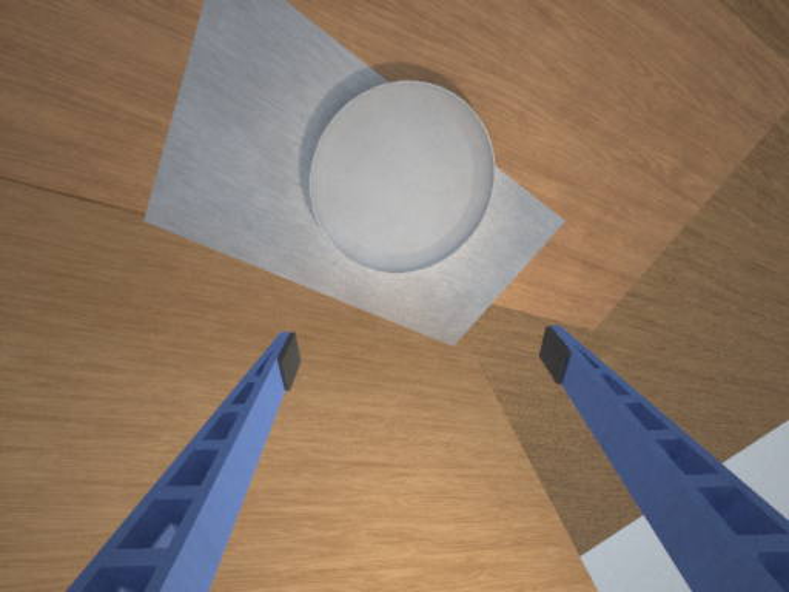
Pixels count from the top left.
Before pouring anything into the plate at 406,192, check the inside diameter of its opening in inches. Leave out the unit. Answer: 10.0
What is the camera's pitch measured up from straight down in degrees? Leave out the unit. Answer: 36
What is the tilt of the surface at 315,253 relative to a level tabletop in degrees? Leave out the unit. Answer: 0
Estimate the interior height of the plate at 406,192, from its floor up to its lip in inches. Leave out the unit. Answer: 1.0
